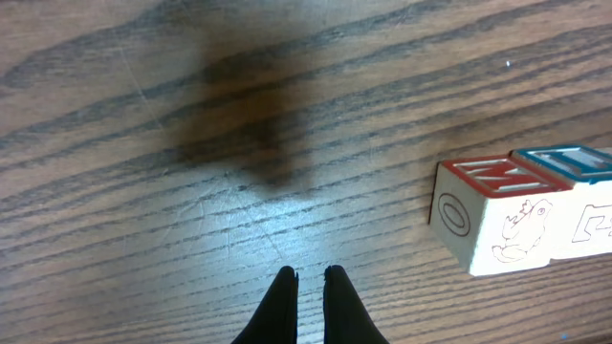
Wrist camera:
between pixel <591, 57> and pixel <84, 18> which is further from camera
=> pixel <591, 57>
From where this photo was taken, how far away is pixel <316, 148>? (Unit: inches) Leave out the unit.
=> 4.3
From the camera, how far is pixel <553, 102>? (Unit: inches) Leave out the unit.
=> 4.5
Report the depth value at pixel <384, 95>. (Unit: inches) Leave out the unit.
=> 4.1
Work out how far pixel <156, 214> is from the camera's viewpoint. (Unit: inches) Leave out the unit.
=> 4.4
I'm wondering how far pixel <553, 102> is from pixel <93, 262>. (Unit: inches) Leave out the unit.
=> 7.2
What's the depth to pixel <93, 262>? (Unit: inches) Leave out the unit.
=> 4.6
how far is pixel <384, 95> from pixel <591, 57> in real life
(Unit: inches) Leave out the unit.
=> 3.0
